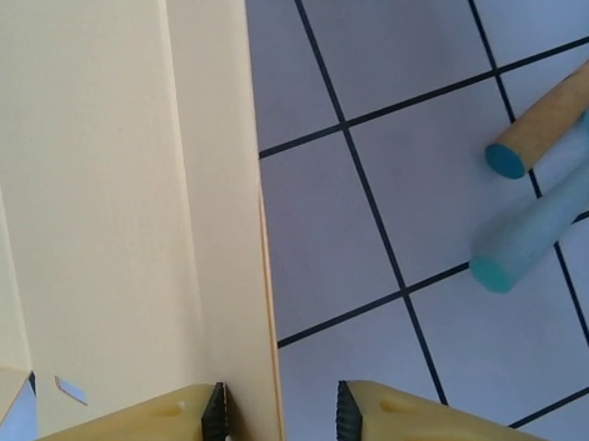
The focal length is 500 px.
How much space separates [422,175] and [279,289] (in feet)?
0.342

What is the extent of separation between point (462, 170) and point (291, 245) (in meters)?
0.109

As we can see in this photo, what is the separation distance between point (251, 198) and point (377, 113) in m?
0.219

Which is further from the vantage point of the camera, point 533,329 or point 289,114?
point 533,329

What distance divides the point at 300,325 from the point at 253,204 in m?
0.202

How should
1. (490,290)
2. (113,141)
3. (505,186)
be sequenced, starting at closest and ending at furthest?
(113,141)
(490,290)
(505,186)

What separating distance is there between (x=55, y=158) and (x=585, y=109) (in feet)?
0.932

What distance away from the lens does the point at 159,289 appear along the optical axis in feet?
0.414

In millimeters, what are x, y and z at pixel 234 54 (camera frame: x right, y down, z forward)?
(-9, -26, 77)

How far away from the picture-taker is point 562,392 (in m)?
0.300

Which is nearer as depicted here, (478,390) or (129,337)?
(129,337)

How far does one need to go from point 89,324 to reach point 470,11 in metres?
0.271

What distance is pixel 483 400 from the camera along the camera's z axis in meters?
0.290

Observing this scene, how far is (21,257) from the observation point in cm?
16.0

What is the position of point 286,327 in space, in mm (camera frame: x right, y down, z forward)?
(-4, 59, 269)

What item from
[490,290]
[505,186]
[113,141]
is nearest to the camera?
[113,141]

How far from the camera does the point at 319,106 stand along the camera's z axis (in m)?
0.276

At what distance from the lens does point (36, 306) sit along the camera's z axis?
160 millimetres

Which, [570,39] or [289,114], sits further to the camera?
[570,39]

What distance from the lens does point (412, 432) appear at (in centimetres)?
6.9

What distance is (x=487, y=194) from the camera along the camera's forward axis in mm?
294

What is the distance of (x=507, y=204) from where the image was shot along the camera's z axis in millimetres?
296

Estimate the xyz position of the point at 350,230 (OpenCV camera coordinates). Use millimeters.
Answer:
(31, 6, 277)
